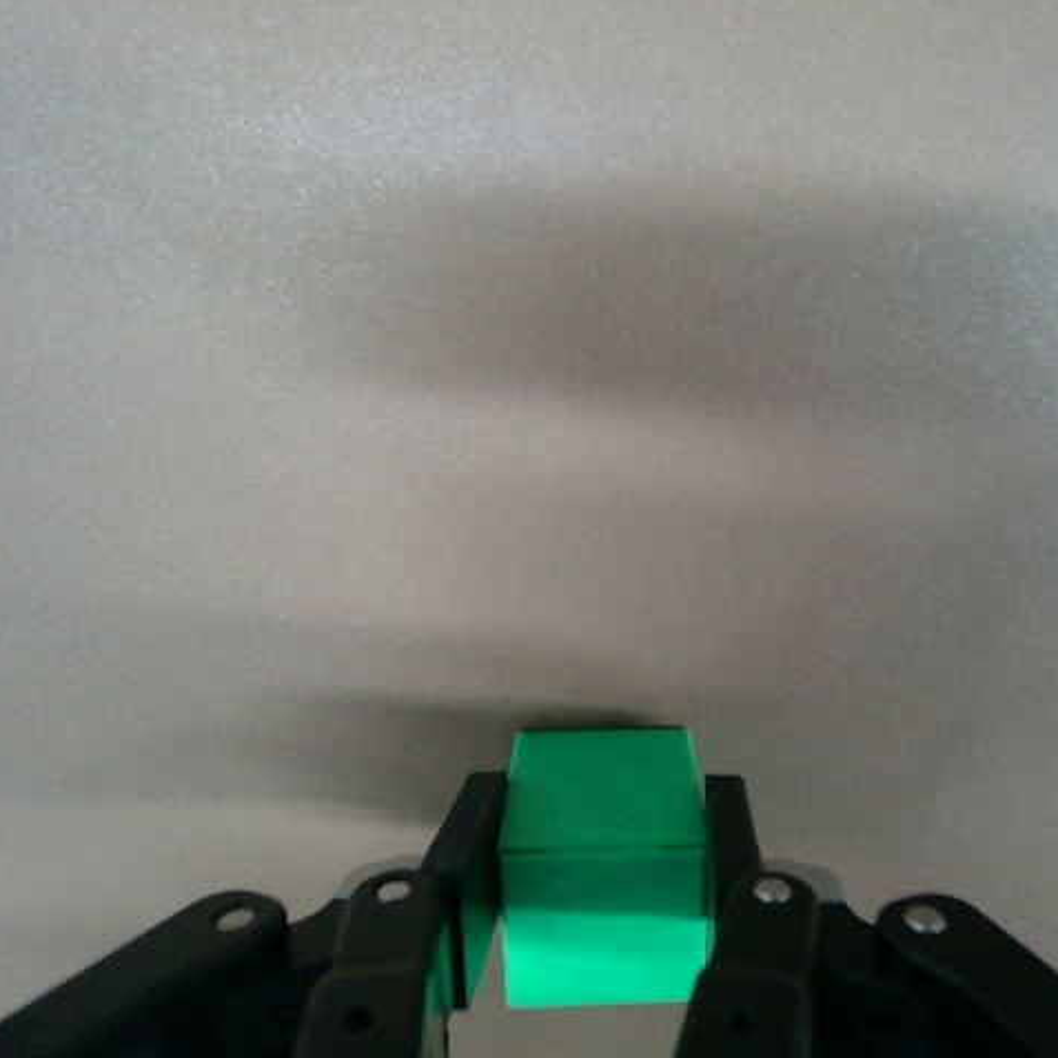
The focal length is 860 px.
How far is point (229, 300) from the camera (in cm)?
13.4
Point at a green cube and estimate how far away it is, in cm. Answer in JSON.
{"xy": [602, 866], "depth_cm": 13.5}
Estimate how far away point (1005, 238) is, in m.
0.140
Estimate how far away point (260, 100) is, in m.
0.125
